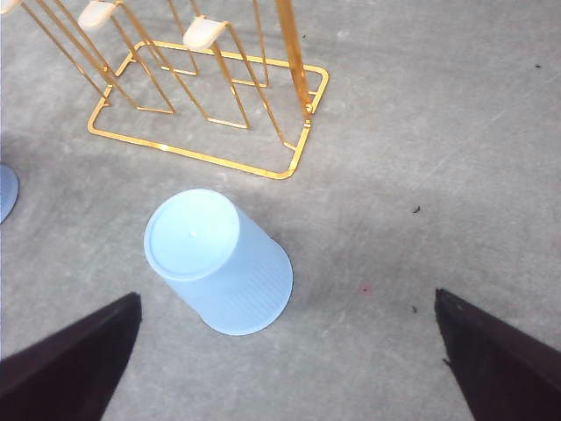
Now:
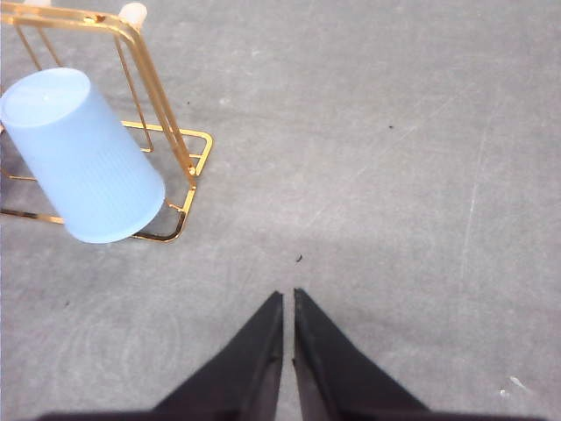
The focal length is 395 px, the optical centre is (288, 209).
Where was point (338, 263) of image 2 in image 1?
[462, 218]
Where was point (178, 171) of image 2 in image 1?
[293, 108]
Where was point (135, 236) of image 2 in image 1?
[250, 172]
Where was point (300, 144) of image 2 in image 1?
[425, 83]
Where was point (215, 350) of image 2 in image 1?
[324, 291]
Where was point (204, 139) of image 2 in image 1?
[320, 75]
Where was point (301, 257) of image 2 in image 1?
[419, 208]
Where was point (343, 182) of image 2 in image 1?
[473, 129]
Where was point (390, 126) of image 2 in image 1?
[537, 66]
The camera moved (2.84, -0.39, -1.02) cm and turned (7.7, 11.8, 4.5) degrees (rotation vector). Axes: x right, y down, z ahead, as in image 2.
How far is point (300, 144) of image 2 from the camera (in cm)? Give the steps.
Match in image 1: (425, 83)
Lens distortion: small
Without the rotation = (425, 83) rotated by (-7.7, -11.8, -4.5) degrees = (328, 137)
Disparity in x = 328 - 300 = 28 px
Pixels from centre = 328 - 288 = 40 px
Depth = (focal length × move right - pixels from centre × move ahead) / disparity = (395 × 2.84 - 40 × (-1.02)) / 28 = (1121.8 - (-40.8)) / 28 = 1162.6 / 28 = 41.5 cm
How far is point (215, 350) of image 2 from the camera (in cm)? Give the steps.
Match in image 1: (324, 291)
Lens distortion: small
Without the rotation = (324, 291) rotated by (-7.7, -11.8, -4.5) degrees = (251, 349)
Disparity in x = 251 - 215 = 36 px
Pixels from centre = 251 - 288 = -37 px
Depth = (focal length × move right - pixels from centre × move ahead) / disparity = (395 × 2.84 - (-37) × (-1.02)) / 36 = (1121.8 - 37.74) / 36 = 1084.06 / 36 = 30.1 cm
